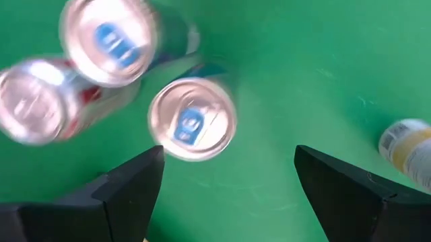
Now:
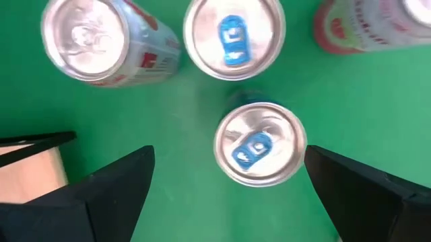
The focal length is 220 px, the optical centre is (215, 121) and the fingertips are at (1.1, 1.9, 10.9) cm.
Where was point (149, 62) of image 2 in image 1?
[93, 95]
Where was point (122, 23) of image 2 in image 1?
[43, 82]
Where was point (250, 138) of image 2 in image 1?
[181, 118]
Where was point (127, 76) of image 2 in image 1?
[79, 118]
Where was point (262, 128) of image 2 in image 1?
[187, 104]
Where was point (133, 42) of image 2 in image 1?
[62, 91]
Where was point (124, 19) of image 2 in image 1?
[42, 78]
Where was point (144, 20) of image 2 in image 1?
[65, 66]
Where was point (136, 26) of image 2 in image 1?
[61, 76]
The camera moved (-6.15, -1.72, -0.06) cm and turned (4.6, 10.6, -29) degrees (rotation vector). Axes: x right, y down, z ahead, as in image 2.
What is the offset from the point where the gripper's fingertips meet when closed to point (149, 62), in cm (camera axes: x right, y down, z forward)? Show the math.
Match in image 1: (93, 95)
Lens distortion: small
Without the rotation = (93, 95) rotated by (-4.6, -10.6, 29) degrees = (66, 38)
Parallax in x = 66 − 149 = -83 px
Pixels from centre = 66 − 215 = -149 px
Depth = (focal length × move right − pixels from centre × move ahead) / parallax = (220 × (-6.15) − (-149) × (-0.06)) / (-83) = (-1353 − 8.94) / (-83) = -1361.94 / (-83) = 16.4 cm
Right of the camera = (x − centre x) × depth / focal length = (149 − 215) × 16.4 / 220 = -4.9 cm
Down from the camera = (y − centre y) × depth / focal length = (62 − 121) × 16.4 / 220 = -4.4 cm
From the fingertips = (right, down, depth) − fingertips = (-4.9, -4.4, 16.4) − (1.1, 1.9, 10.9) = (-6.0, -6.3, 5.5) cm
Between the fingers? no
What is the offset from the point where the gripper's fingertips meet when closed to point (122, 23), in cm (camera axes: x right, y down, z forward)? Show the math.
Match in image 1: (43, 82)
Lens distortion: small
Without the rotation = (43, 82) rotated by (-4.6, -10.6, 29) degrees = (19, -6)
Parallax in x = 19 − 122 = -103 px
Pixels from centre = 19 − 215 = -196 px
Depth = (focal length × move right − pixels from centre × move ahead) / parallax = (220 × (-6.15) − (-196) × (-0.06)) / (-103) = (-1353 − 11.76) / (-103) = -1364.76 / (-103) = 13.3 cm
Right of the camera = (x − centre x) × depth / focal length = (122 − 215) × 13.3 / 220 = -5.6 cm
Down from the camera = (y − centre y) × depth / focal length = (23 − 121) × 13.3 / 220 = -5.9 cm
From the fingertips = (right, down, depth) − fingertips = (-5.6, -5.9, 13.3) − (1.1, 1.9, 10.9) = (-6.7, -7.8, 2.4) cm
Between the fingers? no
